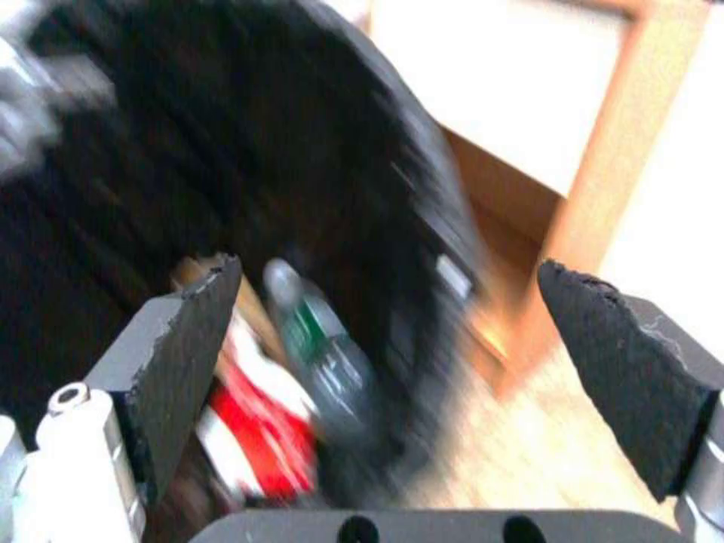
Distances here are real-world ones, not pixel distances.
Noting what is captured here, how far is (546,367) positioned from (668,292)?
247 mm

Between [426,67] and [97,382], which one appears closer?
[97,382]

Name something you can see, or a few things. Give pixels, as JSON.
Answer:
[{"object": "red-and-white carton", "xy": [257, 422]}, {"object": "green-labelled bottle", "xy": [317, 354]}]

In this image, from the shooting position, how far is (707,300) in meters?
0.611

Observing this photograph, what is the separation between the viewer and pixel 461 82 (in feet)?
1.589

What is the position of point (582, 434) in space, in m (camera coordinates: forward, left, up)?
(0.557, -0.336, -0.184)

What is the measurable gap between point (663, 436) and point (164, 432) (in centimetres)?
10.7

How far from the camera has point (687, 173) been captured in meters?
0.587

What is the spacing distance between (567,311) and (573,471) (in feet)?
1.668

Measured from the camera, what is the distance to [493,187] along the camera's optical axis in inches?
31.52

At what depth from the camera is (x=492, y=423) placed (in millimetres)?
549

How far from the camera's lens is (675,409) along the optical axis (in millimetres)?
75

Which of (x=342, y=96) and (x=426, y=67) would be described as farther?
(x=426, y=67)

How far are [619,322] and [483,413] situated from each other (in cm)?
50.4

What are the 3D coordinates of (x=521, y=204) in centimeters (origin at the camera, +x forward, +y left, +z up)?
(75.8, -32.9, 10.7)

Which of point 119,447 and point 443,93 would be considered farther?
point 443,93

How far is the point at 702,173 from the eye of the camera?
573mm

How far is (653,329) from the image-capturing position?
84 mm
